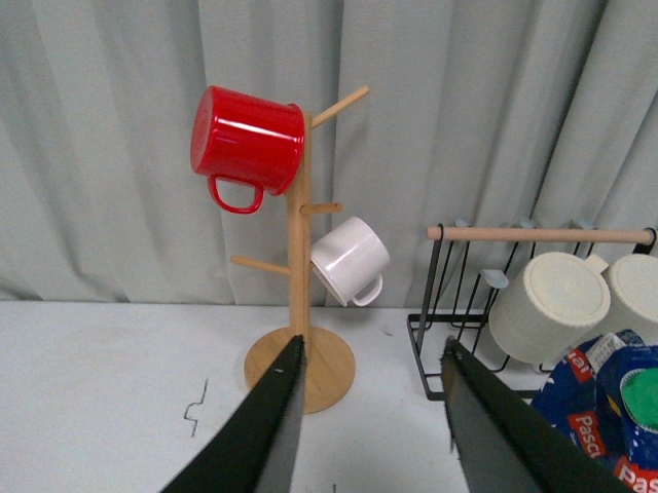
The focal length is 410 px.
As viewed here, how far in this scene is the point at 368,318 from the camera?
22.05 inches

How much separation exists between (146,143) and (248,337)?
0.847 feet

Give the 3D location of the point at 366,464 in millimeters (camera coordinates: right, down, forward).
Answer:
(35, 199, 383)

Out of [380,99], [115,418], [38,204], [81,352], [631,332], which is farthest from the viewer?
[81,352]

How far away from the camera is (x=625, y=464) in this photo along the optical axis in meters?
0.207

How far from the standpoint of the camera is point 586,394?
27.2 centimetres

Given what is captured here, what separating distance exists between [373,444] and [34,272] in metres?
0.467

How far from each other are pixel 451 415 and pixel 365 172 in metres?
0.357

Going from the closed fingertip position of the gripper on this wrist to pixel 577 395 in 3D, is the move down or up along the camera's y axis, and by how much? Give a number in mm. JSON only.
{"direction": "down", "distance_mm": 76}

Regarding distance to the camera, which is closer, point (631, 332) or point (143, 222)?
point (631, 332)

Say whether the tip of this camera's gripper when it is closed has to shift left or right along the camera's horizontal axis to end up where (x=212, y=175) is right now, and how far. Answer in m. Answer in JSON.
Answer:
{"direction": "left", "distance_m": 0.095}

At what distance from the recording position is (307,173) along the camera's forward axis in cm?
34.3

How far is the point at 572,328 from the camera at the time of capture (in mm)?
347

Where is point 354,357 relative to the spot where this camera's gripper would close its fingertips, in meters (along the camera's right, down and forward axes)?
(0.021, 0.104, 0.388)

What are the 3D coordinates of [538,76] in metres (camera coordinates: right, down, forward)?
(0.195, -0.165, 0.379)

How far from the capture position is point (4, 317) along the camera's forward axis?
21.34 inches

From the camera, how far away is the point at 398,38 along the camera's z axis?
351mm

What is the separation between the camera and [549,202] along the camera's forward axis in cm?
46.6

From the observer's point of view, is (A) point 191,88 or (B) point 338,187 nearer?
(A) point 191,88

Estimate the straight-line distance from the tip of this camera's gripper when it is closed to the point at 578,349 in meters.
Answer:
0.242

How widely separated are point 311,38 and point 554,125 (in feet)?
0.869

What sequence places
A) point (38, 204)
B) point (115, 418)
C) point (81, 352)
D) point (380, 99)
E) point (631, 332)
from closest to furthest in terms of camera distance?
point (631, 332), point (380, 99), point (115, 418), point (38, 204), point (81, 352)

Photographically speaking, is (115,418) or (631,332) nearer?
(631,332)

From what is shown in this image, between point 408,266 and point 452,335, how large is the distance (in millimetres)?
110

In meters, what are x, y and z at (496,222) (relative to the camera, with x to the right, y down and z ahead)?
(0.194, -0.035, 0.475)

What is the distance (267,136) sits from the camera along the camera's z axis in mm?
292

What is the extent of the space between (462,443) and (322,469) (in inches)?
13.08
